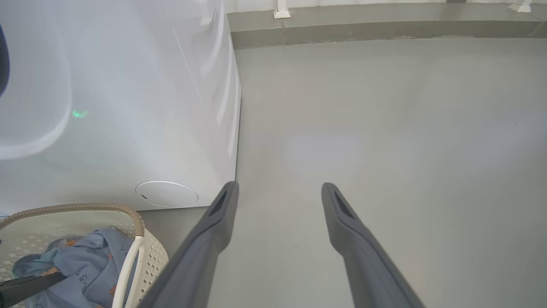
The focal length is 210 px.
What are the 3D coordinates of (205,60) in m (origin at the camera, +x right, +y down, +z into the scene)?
(-0.098, -0.135, 0.304)

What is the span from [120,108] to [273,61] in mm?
671

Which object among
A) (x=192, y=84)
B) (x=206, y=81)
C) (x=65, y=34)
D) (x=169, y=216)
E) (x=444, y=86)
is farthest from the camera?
(x=444, y=86)

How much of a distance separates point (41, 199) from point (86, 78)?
1.125 ft

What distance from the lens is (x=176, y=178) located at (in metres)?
0.339

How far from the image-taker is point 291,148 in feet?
1.725

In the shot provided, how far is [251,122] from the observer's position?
592 millimetres

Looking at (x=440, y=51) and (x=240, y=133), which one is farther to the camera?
(x=440, y=51)

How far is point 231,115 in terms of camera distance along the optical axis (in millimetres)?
475

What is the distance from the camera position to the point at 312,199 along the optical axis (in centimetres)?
43.6

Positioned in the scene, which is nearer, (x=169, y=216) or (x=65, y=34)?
(x=65, y=34)

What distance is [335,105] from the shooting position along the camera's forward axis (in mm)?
621

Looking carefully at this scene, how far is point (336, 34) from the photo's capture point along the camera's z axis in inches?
33.95

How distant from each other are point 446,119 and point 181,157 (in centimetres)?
65.1

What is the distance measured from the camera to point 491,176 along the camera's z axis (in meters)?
0.442

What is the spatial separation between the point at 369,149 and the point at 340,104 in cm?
18.0

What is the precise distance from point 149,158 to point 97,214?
13.8 cm

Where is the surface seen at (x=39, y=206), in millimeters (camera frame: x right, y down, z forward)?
(-456, 103, 390)

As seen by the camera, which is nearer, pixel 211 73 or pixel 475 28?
pixel 211 73

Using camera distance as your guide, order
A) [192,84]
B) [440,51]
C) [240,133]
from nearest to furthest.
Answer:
[192,84] < [240,133] < [440,51]

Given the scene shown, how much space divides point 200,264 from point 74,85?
24.5 cm

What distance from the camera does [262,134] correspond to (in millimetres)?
562

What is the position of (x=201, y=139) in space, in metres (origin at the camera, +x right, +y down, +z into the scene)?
(-0.095, -0.019, 0.280)
